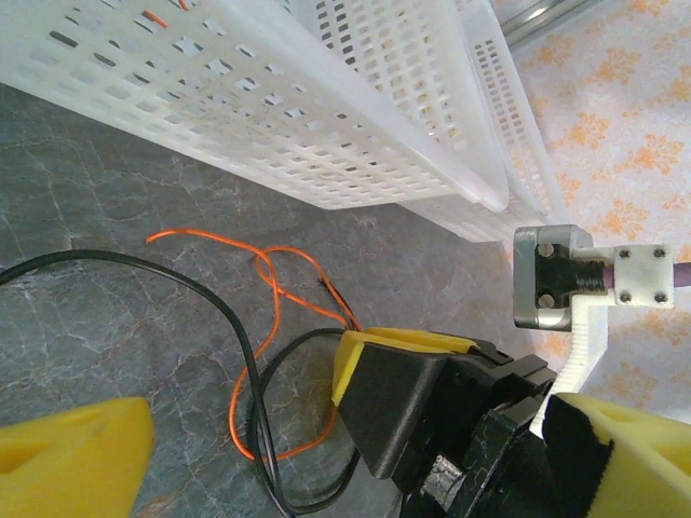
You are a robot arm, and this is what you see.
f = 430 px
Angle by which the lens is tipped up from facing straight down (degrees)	57 deg
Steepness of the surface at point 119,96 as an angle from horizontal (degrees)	74 deg
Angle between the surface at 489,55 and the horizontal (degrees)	77 deg
